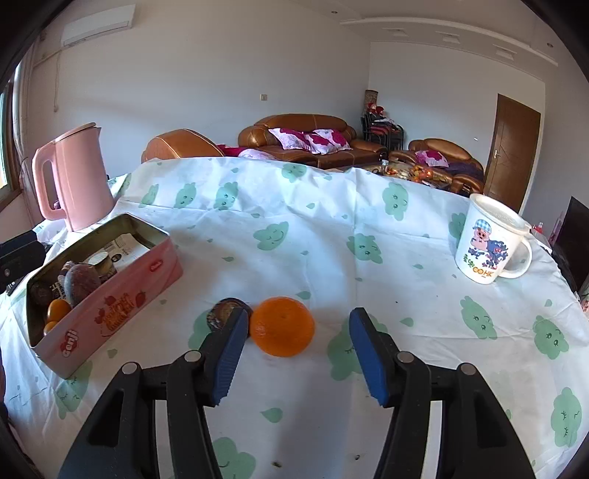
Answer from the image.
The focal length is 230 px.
From the camera, how far is the white cartoon mug @ (491, 239) in centimeters? Roughly is fine.
19 centimetres
how far is the white cartoon mug @ (491, 239) from the box @ (110, 306) in real life
Give it in centimeters. Roughly is fine.
40 centimetres
how far apart the surface at (399, 315) and the surface at (218, 224)
Give it in centimeters. Roughly is fine.
26 centimetres
distance camera the box @ (110, 306)
Give it in centimeters. Roughly is fine.
15 centimetres
In terms of distance from the camera, by what margin does the surface at (131, 141) exceed the surface at (399, 315) in centimeters? Roughly is fine.
140 centimetres
Along the viewing direction, how far away is the surface at (325, 420) in centimeters? Roughly is fine.
12 centimetres
